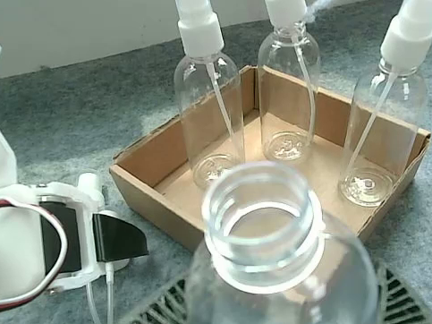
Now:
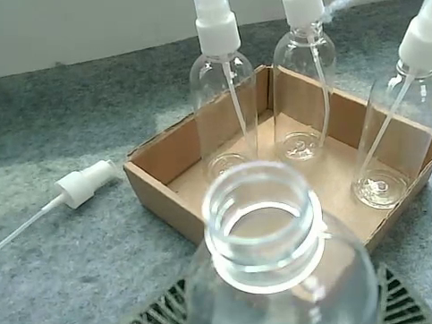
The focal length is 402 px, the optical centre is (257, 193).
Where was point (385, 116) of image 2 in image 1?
[369, 114]
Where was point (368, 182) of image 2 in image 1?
[355, 180]
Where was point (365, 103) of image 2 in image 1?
[349, 101]
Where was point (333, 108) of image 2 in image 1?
[318, 107]
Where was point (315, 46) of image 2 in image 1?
[299, 46]
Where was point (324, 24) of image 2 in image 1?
[307, 24]
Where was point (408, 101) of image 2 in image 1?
[392, 99]
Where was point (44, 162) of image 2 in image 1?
[29, 166]
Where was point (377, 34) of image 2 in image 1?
[363, 33]
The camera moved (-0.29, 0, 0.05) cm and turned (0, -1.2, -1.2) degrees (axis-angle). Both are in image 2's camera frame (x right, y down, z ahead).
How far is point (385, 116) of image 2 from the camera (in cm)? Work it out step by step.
In image 1: (369, 114)
Lens distortion: small
Corrected for the turn = (369, 114) rotated by (0, 1.2, 1.2) degrees = (380, 116)
Shift in x = 380 - 385 = -5 px, too small to triangulate
Depth ≈ 22.8 cm
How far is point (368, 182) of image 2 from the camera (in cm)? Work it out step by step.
In image 1: (355, 180)
Lens distortion: small
Corrected for the turn = (355, 180) rotated by (0, 1.2, 1.2) degrees = (364, 182)
Shift in x = 364 - 368 = -4 px, too small to triangulate
Depth ≈ 27.2 cm
